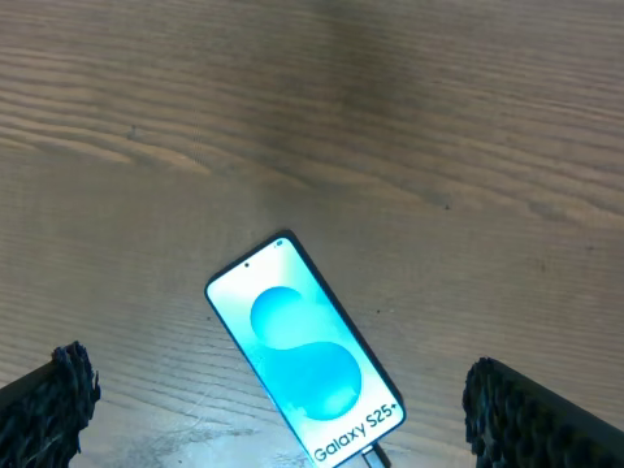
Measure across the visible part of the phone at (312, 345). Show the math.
Real size ≈ 7.6 cm
Opposite edges: (260, 381), (350, 321)
Size in the image = √((350 - 260)² + (381 - 321)²) = 108 px
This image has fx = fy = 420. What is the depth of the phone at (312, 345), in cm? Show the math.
Depth = focal length · real size / size in the image = 420 · 7.6 / 108 = 29.6 cm
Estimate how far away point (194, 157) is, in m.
0.322
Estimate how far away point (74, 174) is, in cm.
32.3
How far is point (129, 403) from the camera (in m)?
0.305
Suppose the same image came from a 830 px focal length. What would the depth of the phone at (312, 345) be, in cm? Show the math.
Depth = focal length · real size / size in the image = 830 · 7.6 / 108 = 58.4 cm
